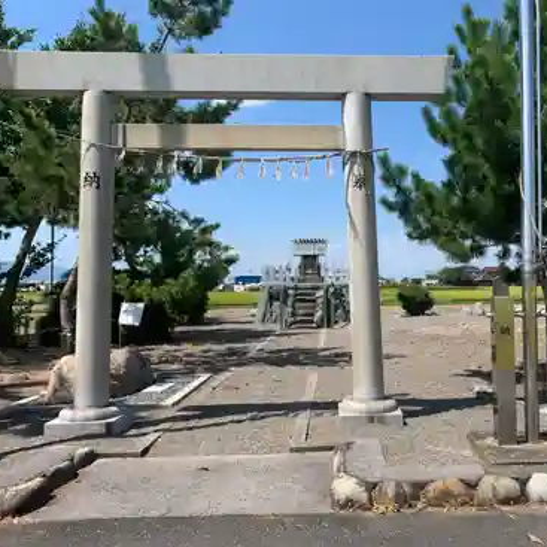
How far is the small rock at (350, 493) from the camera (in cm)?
477.7
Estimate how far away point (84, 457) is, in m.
5.914
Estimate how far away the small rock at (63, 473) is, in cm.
537.3
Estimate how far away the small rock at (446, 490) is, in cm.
481.6
